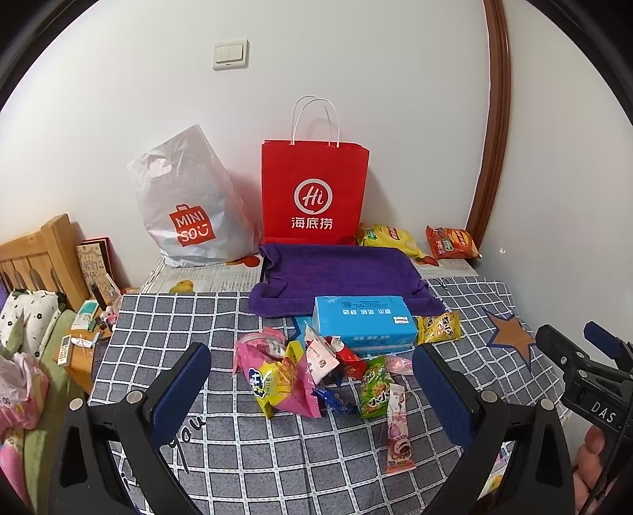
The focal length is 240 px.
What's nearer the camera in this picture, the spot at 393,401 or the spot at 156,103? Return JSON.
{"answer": "spot at 393,401"}

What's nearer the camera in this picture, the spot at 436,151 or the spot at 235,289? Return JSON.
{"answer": "spot at 235,289"}

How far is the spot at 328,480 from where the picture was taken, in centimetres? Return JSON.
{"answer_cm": 20.6}

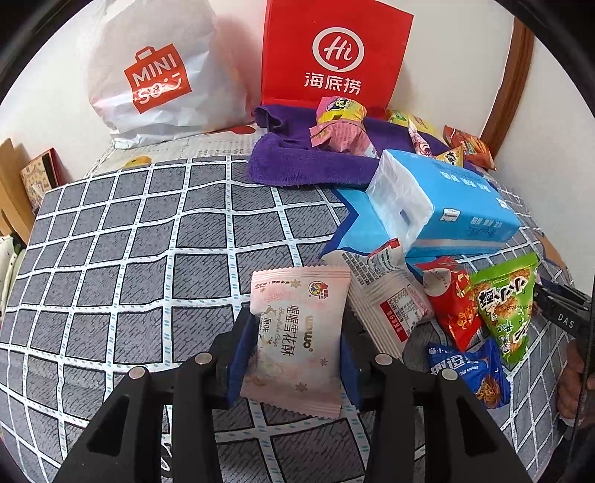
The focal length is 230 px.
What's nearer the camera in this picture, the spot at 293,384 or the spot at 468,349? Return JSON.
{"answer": "spot at 293,384"}

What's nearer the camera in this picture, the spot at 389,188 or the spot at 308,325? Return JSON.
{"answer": "spot at 308,325"}

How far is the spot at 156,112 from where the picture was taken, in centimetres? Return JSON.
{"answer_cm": 23.6}

